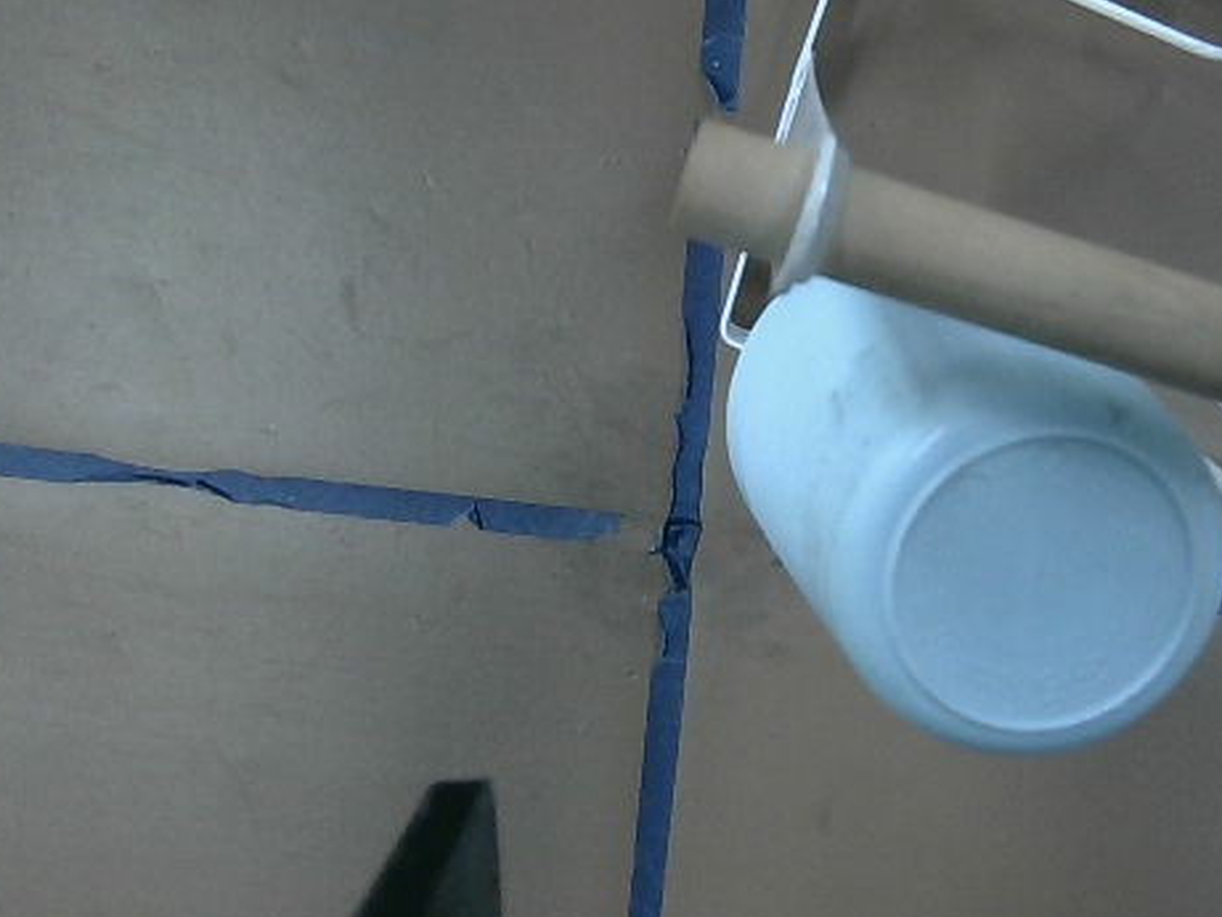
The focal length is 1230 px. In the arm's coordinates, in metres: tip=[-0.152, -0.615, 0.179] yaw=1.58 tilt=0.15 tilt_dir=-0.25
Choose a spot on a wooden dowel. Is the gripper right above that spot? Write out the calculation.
Wooden dowel: pixel (1194, 322)
Going straight down, the gripper lands at: (844, 423)
Error right in the image ≈ 0.039 m
Error up in the image ≈ 0.066 m
Image right, in the arm's axes = (cos(yaw), sin(yaw)) = (cos(1.58), sin(1.58)) = (-0.009, 1.000)
Image up, in the arm's axes = (-sin(yaw), cos(yaw)) = (-1.000, -0.009)
Move = error right * image right + error up * image up = 0.039 * (-0.009, 1.000) + 0.066 * (-1.000, -0.009) = (-0.066, 0.038) m
Goal = tip + move = (-0.152, -0.615) + (-0.066, 0.038) = (-0.218, -0.577) m
Distance to move = sqrt((-0.066)^2 + 0.038^2) = 0.076 m
Lined up (within 0.02 m)? 0.076 >= 0.02, so no
